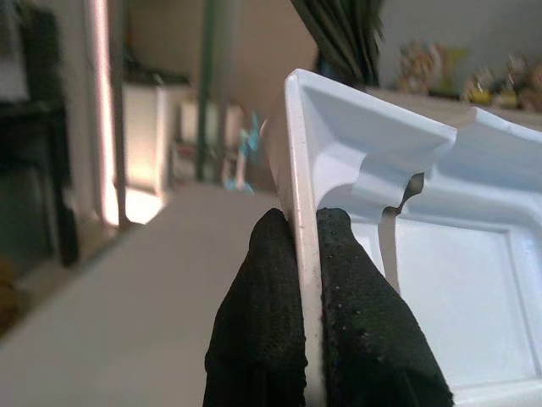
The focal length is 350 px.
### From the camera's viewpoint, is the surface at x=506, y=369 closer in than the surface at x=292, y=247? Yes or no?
No

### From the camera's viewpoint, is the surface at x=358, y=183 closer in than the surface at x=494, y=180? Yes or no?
Yes

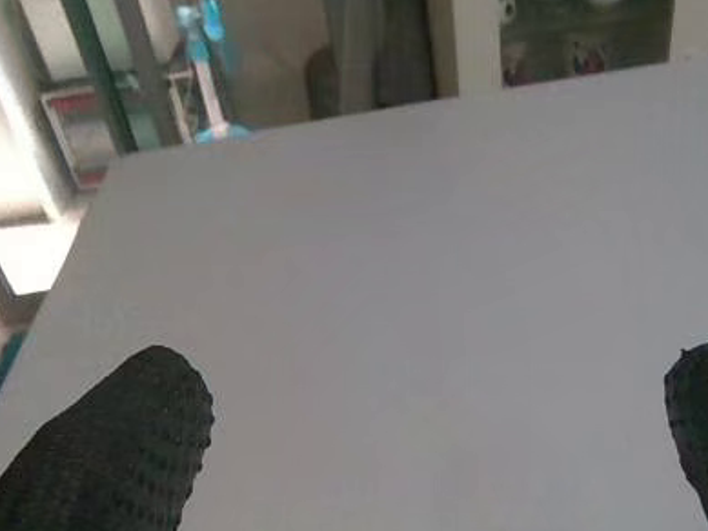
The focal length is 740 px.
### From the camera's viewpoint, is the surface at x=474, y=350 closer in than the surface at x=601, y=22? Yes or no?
Yes

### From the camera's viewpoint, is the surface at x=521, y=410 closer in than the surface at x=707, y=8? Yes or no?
Yes

